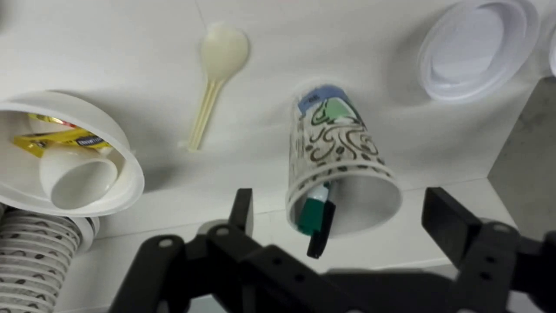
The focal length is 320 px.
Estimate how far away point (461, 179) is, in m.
0.44
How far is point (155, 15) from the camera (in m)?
0.24
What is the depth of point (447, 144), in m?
0.38
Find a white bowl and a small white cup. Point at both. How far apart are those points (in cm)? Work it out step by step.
White bowl: at (22, 194), depth ≈ 32.2 cm
Small white cup: at (78, 174), depth ≈ 31.9 cm
Difference in the image plane ≈ 6.2 cm
Depth difference = 32.2 − 31.9 = 0.3 cm
Total distance = √(difference in the image plane² + depth difference²) = √(6.2² + 0.3²) = 6.2 cm
